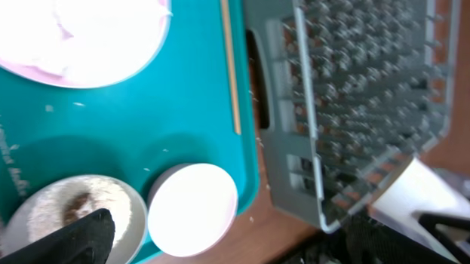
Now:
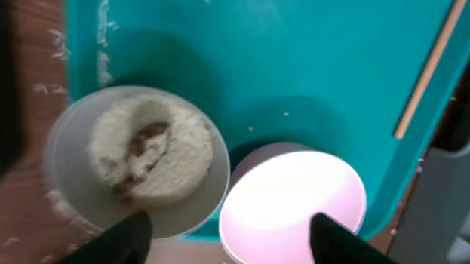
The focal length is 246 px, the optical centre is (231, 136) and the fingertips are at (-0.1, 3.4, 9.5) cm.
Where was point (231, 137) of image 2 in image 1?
[136, 180]
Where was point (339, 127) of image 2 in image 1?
[202, 142]
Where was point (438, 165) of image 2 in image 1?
[267, 139]
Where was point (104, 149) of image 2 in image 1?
[45, 233]
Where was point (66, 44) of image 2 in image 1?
out of view
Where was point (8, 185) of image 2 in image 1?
out of view
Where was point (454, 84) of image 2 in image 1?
[247, 80]
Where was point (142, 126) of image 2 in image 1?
[67, 204]
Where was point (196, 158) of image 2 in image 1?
[118, 206]
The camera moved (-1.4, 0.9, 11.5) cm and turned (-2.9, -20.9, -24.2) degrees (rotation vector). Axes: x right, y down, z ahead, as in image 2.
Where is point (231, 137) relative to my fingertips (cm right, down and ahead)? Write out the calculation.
Same point in image 1: (136, 180)
Lens distortion: small
Corrected for the turn = (136, 180) rotated by (2.9, 20.9, 24.2) degrees = (222, 143)
Disparity in x = 222 - 231 = -9 px, too small to triangulate
Estimated depth ~ 21.5 cm
Right of the camera = (x - centre x) * depth / focal length = (231 - 231) * 21.5 / 246 = 0.0 cm
Down from the camera = (y - centre y) * depth / focal length = (137 - 136) * 21.5 / 246 = 0.1 cm
Offset = (right, down, depth) - fingertips = (0.0, 0.1, 21.5) - (-0.1, 3.4, 9.5) = (0.1, -3.3, 12.0) cm
Would closing now pinch that exact spot? no
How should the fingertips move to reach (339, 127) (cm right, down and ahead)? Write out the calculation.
Same point in image 1: (202, 142)
Lens distortion: small
Corrected for the turn = (202, 142) rotated by (2.9, 20.9, 24.2) degrees = (293, 136)
Disparity in x = 293 - 339 = -46 px
Pixels from centre = 293 - 231 = 62 px
Depth = (focal length * move right - pixels from centre * move ahead) / disparity = (246 * (-1.4) - 62 * 11.5) / (-46) = (-344.4 - 713) / (-46) = -1057.4 / (-46) = 23.0 cm
Right of the camera = (x - centre x) * depth / focal length = (339 - 231) * 23.0 / 246 = 10.1 cm
Down from the camera = (y - centre y) * depth / focal length = (127 - 136) * 23.0 / 246 = -0.8 cm
Offset = (right, down, depth) - fingertips = (10.1, -0.8, 23.0) - (-0.1, 3.4, 9.5) = (10.2, -4.2, 13.5) cm
Would closing now pinch that exact spot? no
